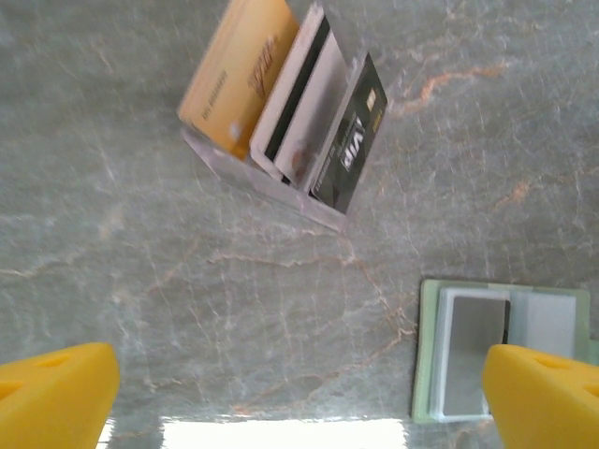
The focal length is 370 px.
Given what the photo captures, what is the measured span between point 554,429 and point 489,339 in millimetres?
230

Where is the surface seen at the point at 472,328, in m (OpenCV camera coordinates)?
(0.131, 0.077, 0.271)

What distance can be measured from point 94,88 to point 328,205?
158mm

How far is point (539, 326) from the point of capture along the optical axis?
294 mm

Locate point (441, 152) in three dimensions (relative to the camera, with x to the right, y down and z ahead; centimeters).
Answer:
(11.2, -5.5, 28.0)

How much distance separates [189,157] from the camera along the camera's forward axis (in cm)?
23.3

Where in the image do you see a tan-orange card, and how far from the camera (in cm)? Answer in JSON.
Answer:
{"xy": [239, 75], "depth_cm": 18.0}

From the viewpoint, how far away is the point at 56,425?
72mm

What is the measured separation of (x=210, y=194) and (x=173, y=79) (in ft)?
0.250

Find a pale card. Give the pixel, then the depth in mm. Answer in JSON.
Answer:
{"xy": [299, 103], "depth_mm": 201}

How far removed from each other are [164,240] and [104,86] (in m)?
0.100

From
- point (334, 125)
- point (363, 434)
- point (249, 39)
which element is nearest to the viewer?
point (249, 39)

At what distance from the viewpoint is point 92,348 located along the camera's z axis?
0.280ft

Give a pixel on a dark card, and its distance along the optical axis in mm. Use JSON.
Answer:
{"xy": [351, 140], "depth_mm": 225}

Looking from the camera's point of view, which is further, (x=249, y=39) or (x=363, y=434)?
(x=363, y=434)

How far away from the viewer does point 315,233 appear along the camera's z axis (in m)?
0.253

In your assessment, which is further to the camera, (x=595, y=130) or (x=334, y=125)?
(x=595, y=130)

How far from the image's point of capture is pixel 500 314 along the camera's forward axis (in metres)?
0.277

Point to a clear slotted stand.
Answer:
(271, 187)

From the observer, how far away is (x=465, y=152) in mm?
285

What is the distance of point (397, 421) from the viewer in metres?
0.265
